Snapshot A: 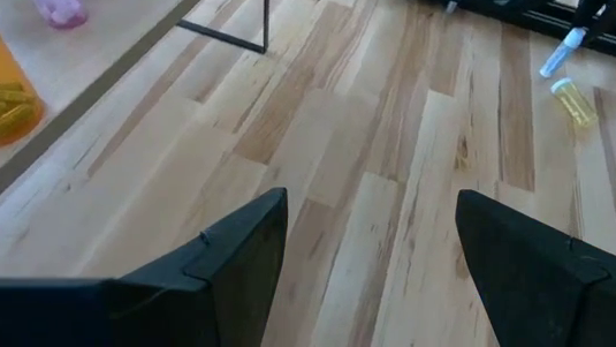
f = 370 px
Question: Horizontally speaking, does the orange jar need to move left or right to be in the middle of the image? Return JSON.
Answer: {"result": "right"}

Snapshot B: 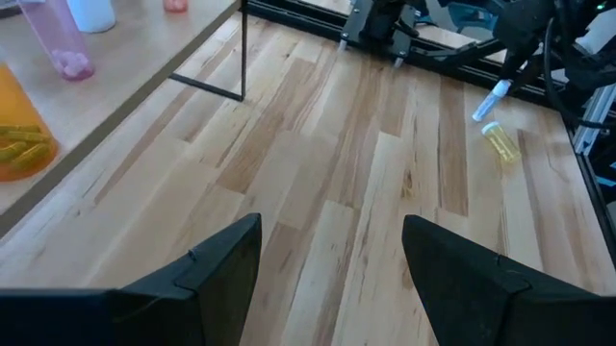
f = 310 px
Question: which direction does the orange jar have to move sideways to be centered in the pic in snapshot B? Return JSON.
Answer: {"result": "right"}

